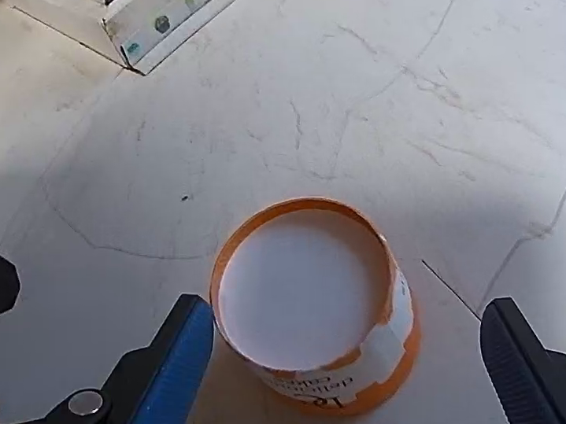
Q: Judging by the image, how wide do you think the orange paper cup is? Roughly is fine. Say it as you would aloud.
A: five centimetres
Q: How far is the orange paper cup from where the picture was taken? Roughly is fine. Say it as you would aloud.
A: twelve centimetres
